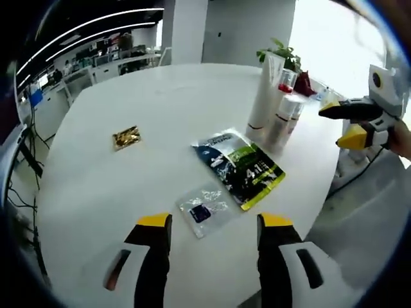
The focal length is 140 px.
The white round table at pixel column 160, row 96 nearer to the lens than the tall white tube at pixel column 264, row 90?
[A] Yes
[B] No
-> B
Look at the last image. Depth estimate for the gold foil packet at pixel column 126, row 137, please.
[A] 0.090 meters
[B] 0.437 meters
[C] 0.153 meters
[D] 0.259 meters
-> D
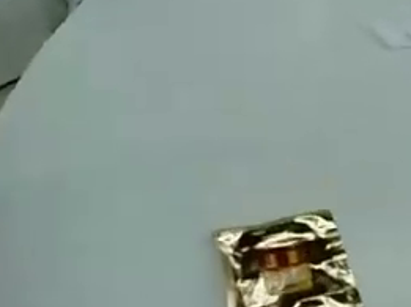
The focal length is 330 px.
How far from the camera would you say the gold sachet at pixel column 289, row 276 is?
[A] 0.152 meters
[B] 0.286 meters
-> A
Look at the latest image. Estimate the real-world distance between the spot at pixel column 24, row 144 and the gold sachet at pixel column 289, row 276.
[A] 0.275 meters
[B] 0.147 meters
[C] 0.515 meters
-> A
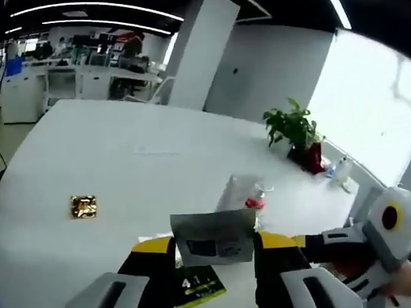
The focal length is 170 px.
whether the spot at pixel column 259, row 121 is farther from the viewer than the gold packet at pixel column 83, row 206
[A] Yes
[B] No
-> A
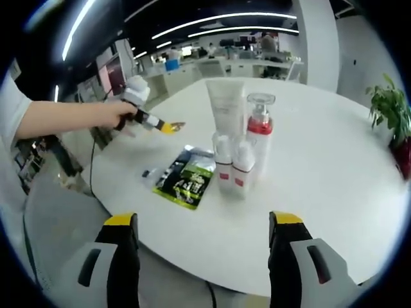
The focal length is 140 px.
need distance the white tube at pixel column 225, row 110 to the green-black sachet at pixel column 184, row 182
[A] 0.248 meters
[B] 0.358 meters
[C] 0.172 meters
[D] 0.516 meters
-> C
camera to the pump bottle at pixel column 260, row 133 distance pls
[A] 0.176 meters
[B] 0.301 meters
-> A
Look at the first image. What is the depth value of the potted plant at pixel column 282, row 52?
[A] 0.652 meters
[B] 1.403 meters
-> A
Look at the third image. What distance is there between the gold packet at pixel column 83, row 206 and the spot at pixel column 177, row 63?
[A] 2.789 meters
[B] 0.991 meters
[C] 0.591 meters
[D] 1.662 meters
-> A
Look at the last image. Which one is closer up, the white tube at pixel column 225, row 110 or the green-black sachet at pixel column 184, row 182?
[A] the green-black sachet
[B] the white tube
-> B
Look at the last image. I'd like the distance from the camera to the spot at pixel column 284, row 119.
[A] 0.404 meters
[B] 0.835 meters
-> A
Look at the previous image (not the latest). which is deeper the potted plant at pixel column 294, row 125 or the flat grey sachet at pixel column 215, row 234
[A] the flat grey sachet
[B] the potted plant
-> B
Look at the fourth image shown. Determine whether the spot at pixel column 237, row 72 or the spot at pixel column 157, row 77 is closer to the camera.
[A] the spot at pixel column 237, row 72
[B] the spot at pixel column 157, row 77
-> A
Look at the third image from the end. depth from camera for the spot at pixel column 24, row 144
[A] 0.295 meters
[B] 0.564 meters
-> A
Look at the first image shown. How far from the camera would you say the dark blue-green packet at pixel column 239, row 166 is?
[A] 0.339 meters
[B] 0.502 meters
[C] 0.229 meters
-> C
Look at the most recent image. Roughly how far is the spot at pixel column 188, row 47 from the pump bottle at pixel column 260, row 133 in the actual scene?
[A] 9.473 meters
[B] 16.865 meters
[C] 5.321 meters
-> C
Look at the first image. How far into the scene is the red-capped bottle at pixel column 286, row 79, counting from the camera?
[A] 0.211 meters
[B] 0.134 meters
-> A
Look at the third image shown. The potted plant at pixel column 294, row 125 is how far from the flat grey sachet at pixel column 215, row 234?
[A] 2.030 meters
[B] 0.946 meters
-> B
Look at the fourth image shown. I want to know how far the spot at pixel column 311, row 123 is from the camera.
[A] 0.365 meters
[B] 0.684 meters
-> A
